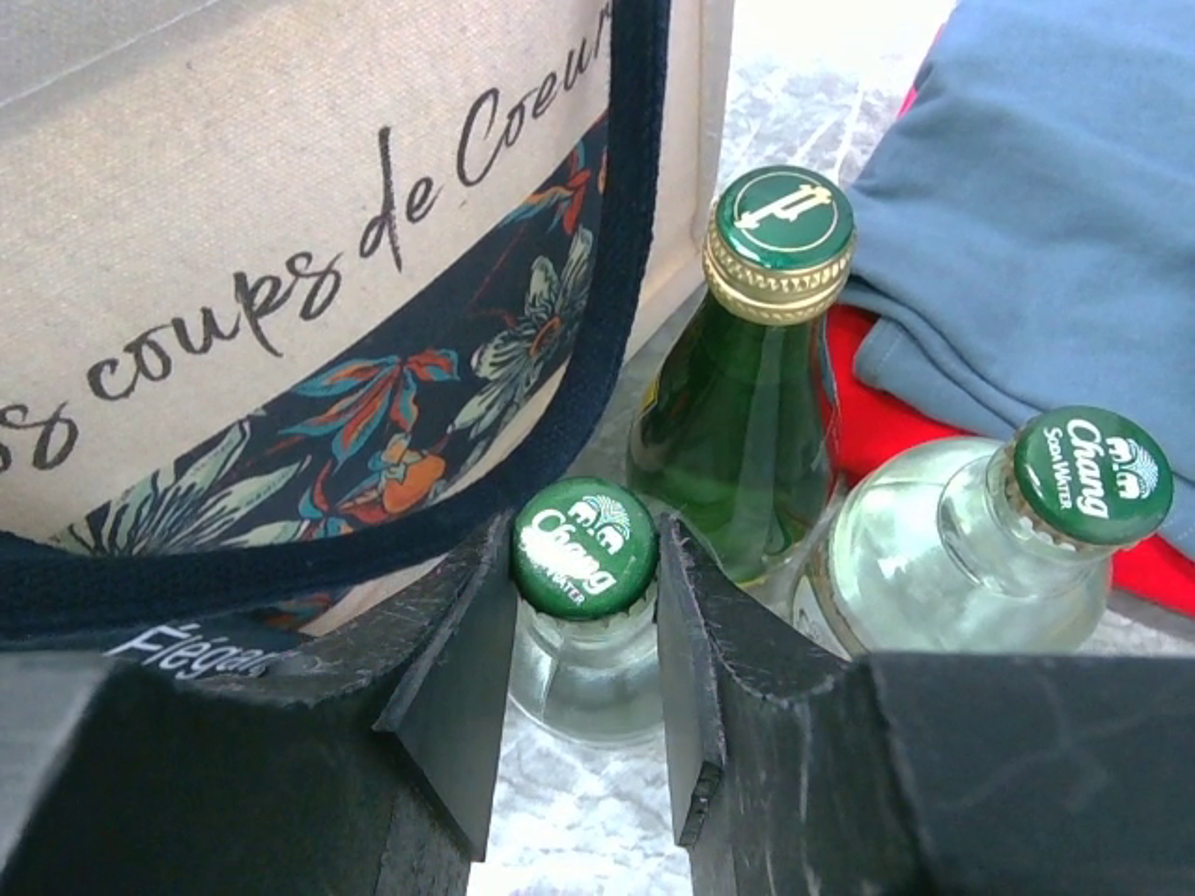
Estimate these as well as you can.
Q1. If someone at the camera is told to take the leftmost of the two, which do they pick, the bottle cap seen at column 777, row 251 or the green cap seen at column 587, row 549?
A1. the green cap

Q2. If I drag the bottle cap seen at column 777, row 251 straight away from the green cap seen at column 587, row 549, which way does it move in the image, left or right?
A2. right

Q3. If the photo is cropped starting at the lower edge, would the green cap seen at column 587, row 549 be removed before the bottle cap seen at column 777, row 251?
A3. yes

